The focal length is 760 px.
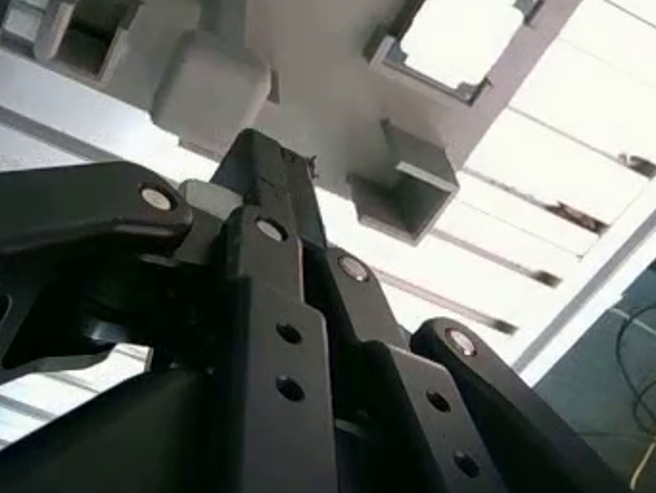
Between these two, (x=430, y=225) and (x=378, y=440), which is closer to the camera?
(x=378, y=440)

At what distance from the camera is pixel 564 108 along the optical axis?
391 mm

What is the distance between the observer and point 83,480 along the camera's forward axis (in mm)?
67

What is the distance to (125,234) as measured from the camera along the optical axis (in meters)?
0.101

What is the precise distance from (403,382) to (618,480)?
0.112 ft

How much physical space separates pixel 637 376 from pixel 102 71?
159.6 centimetres

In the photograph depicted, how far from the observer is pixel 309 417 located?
0.268 feet

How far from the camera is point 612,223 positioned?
435mm

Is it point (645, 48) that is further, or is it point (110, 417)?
point (645, 48)

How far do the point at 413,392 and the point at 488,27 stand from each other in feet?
0.905

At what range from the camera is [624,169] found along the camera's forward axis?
0.415 meters

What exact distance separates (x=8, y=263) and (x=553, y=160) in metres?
0.358

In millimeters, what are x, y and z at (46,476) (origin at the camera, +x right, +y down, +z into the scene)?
(-25, 21, 65)

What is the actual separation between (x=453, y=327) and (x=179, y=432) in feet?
0.201

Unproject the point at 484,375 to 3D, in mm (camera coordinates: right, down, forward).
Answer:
(22, 19, 117)

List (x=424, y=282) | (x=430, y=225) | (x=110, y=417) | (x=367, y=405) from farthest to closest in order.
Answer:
(x=424, y=282) > (x=430, y=225) > (x=367, y=405) > (x=110, y=417)

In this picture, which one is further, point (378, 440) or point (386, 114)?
point (386, 114)

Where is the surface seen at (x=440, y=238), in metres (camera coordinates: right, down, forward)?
(0.060, -0.005, 0.430)

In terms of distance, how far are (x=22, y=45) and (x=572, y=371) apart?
4.956ft

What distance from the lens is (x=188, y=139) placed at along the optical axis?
0.223 metres

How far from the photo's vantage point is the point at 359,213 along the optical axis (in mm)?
368

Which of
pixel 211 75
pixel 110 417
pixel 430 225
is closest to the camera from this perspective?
pixel 110 417

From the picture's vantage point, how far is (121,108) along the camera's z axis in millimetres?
367
